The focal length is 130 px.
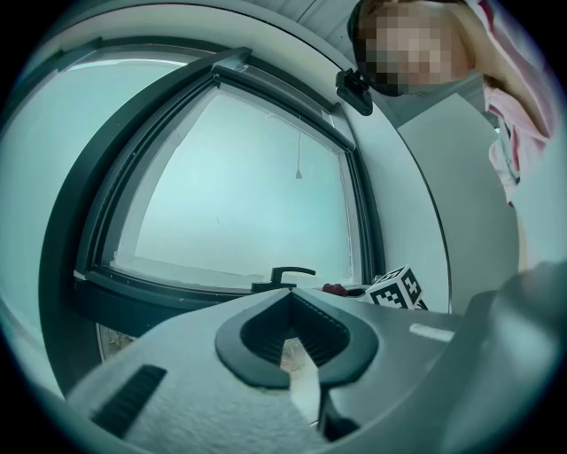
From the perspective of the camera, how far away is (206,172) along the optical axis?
32.2 cm

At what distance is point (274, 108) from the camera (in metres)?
0.497

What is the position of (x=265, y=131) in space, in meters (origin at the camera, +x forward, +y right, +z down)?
(0.479, -0.084, -0.385)

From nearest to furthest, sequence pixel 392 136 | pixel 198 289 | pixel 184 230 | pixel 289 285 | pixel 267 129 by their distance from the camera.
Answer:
pixel 198 289
pixel 184 230
pixel 289 285
pixel 267 129
pixel 392 136

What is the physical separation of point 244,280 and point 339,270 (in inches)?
14.65

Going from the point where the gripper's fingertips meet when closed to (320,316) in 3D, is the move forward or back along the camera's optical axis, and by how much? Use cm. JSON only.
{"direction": "back", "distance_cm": 3.7}

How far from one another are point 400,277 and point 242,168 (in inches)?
18.11

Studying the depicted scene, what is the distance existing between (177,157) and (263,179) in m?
0.263

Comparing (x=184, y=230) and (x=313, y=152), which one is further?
(x=313, y=152)

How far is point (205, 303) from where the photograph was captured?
186mm

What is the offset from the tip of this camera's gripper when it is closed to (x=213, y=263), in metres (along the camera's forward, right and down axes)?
(0.169, -0.175, 0.034)

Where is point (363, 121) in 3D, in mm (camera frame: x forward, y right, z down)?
(707, 534, -716)

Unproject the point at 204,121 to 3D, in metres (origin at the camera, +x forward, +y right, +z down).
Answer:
(0.347, -0.279, -0.355)

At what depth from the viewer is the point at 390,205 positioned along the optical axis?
0.529 metres

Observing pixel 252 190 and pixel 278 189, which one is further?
pixel 278 189

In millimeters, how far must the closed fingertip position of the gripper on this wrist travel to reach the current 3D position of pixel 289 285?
234

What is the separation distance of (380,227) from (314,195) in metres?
0.347

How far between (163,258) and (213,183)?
22.1 centimetres

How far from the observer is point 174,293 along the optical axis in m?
0.176

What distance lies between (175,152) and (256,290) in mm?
426

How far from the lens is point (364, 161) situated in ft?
2.203

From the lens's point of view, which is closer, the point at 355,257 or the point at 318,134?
the point at 355,257

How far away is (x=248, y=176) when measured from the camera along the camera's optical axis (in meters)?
0.387

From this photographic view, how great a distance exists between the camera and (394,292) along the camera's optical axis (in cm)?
16.8

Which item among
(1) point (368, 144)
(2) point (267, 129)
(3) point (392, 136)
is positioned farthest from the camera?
(1) point (368, 144)

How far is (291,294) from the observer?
98 mm

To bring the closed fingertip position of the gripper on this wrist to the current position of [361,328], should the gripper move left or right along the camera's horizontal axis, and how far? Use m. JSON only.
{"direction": "right", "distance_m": 0.030}
